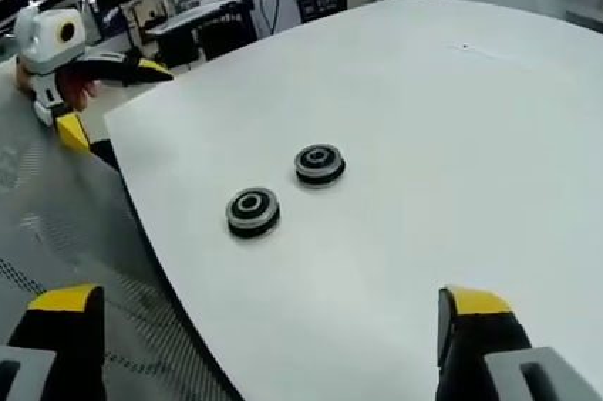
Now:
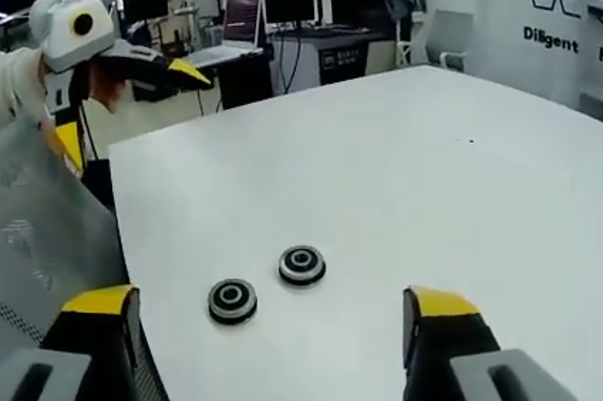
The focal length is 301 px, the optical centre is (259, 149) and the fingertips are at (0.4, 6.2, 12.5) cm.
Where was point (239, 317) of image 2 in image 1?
[260, 226]
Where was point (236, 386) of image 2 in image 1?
[269, 301]
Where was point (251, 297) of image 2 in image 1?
[271, 203]
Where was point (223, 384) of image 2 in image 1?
[255, 303]
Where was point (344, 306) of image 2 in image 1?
[369, 203]
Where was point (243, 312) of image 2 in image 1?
[265, 219]
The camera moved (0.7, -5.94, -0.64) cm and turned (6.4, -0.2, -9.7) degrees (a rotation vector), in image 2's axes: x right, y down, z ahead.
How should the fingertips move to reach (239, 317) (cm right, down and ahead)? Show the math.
In image 1: (260, 226)
Lens distortion: too large to triangulate
Depth by eye ≈ 22.5 cm
Right of the camera ≈ -1.7 cm
Down from the camera ≈ 14.1 cm
Offset = (right, down, depth) - fingertips = (-1.7, 14.1, 22.5) - (0.4, 6.2, 12.5) = (-2.1, 7.9, 10.0) cm
Would closing now pinch that exact spot? no
